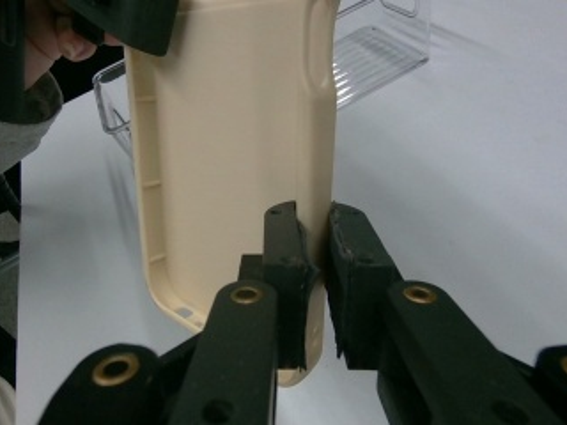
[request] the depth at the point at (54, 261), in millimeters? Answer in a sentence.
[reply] From where the picture was taken, the point at (54, 261) is about 289mm away.
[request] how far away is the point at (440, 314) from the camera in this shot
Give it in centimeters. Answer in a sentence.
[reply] The z-distance from the camera to the point at (440, 314) is 6.2cm.
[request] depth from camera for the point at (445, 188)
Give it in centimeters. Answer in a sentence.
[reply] In camera coordinates, the point at (445, 188) has a depth of 23.6cm.
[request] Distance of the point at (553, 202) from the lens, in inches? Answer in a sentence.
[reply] The camera sees the point at (553, 202) at a depth of 8.3in.
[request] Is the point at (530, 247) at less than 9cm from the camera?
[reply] No
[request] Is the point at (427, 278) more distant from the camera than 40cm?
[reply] No
